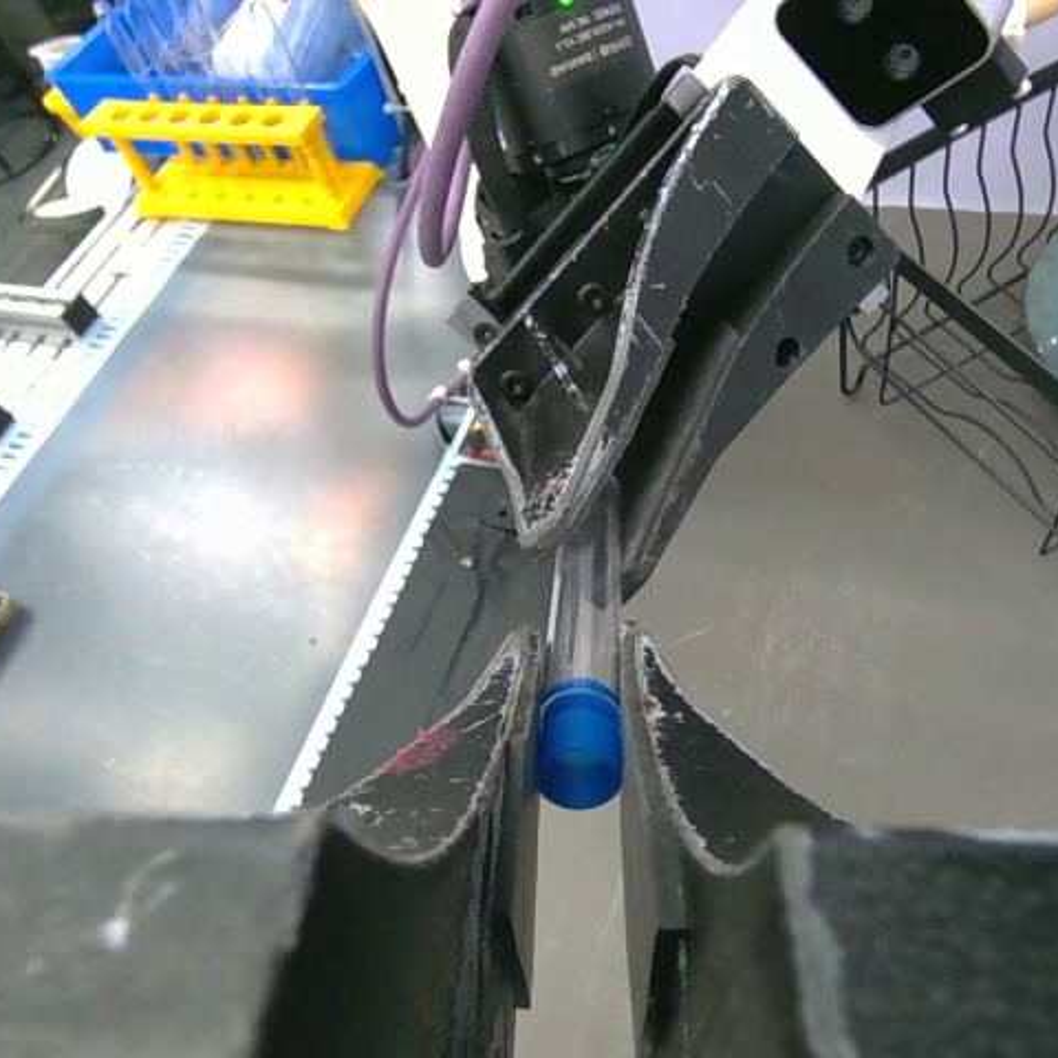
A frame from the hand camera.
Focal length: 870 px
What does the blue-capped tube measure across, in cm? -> Approx. 1.2 centimeters.
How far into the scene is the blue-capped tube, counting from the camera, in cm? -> Approx. 12.8 centimeters.
